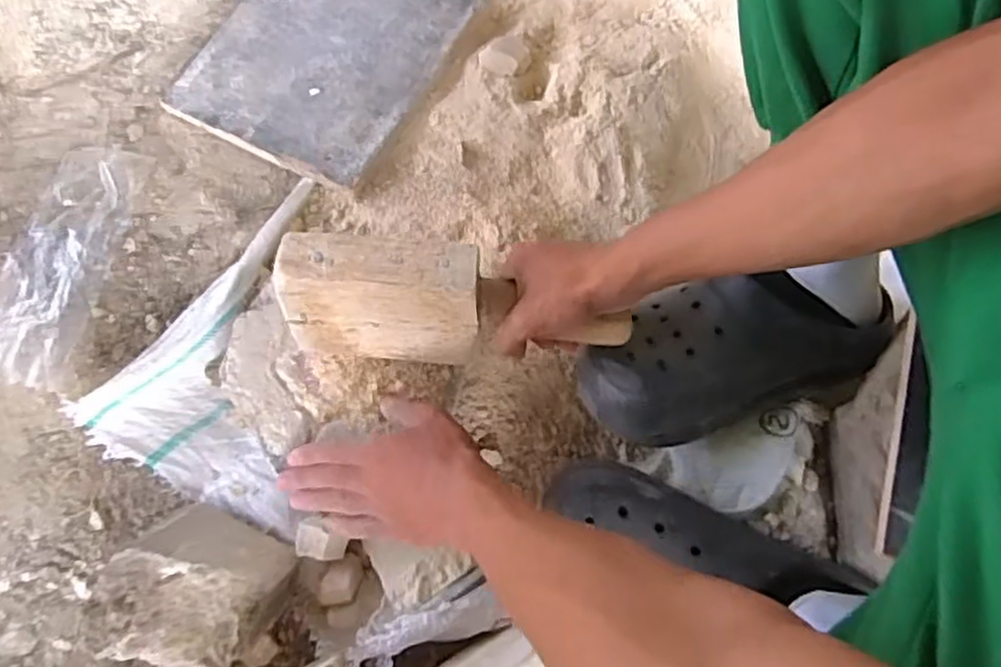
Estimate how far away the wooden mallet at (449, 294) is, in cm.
53.8
